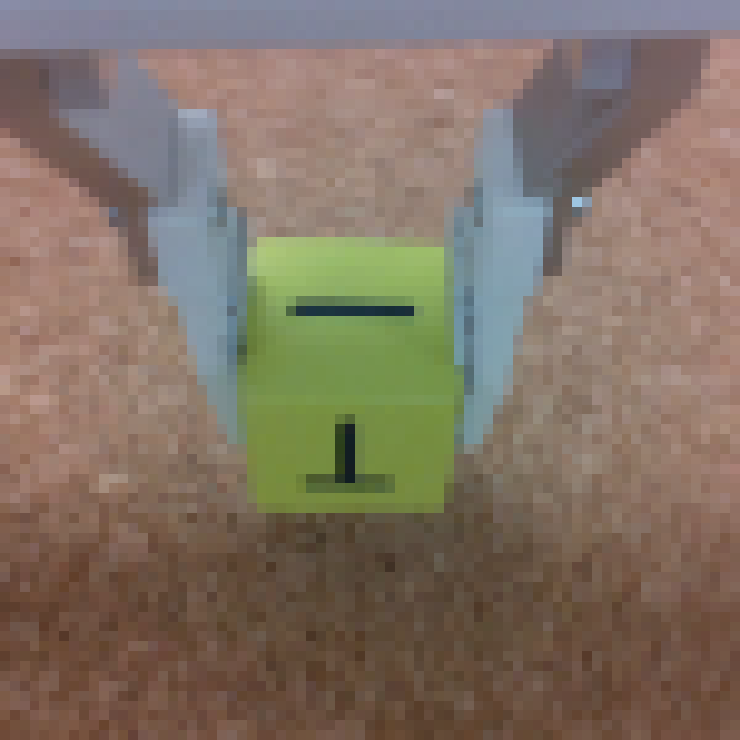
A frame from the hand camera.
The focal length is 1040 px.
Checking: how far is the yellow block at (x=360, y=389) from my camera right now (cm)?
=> About 17.3cm.
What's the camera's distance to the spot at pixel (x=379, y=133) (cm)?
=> 28.2cm from the camera.
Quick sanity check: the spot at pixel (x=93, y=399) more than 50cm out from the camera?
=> No.
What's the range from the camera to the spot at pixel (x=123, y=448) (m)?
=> It's roughly 0.214m from the lens.
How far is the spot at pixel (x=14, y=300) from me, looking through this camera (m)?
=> Close to 0.235m.
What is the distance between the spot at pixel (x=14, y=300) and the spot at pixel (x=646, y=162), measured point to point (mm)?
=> Around 168mm, point to point.
